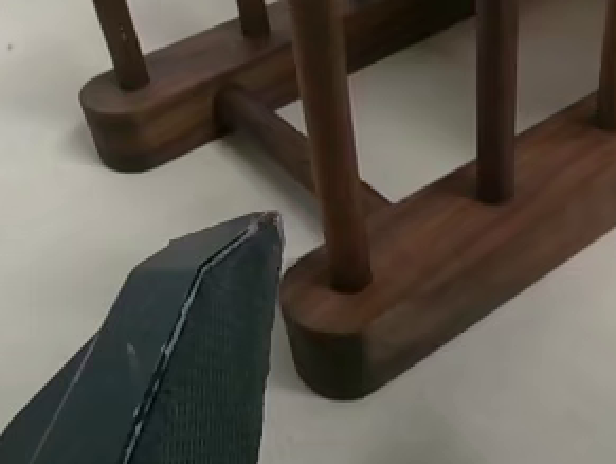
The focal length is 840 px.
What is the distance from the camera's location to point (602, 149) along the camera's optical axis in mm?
183

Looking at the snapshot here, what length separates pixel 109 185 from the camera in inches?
8.55

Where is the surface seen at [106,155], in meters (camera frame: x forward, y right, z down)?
(0.223, -0.051, -0.020)

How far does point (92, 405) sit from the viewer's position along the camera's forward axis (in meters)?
0.069

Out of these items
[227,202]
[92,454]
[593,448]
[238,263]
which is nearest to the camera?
[92,454]

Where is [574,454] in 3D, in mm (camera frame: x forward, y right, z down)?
(140, 45, 38)

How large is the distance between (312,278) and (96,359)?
9.1cm

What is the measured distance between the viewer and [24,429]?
69 mm

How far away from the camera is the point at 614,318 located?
0.163 m

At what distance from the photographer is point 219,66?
22.9 cm

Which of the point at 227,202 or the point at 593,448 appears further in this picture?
the point at 227,202

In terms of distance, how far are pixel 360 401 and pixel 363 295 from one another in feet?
0.063

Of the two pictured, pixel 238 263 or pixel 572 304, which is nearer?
pixel 238 263

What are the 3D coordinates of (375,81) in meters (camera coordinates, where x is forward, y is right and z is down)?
(0.245, 0.020, -0.044)

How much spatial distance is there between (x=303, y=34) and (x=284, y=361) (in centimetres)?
6.9

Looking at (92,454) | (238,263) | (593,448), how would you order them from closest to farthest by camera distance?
1. (92,454)
2. (238,263)
3. (593,448)

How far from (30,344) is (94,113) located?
67 mm

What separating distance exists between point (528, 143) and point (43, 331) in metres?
0.110

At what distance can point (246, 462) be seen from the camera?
92mm

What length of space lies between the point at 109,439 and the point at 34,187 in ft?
0.531

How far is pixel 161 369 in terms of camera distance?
0.071 meters

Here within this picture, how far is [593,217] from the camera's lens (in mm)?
180
